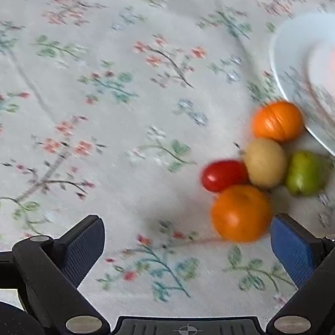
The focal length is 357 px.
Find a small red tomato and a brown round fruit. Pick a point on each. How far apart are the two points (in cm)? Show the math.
Small red tomato: at (224, 174), depth: about 20.2 cm
Brown round fruit: at (265, 162), depth: about 20.5 cm
Gap in the image plane: about 2.5 cm
Depth gap = 20.5 - 20.2 = 0.3 cm
Distance = sqrt(gap in the image plane^2 + depth gap^2) = sqrt(2.5^2 + 0.3^2) = 2.5 cm
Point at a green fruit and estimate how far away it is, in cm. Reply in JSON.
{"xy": [306, 172], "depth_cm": 20.8}
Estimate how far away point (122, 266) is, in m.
0.176
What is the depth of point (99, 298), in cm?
16.3
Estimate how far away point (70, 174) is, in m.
0.203
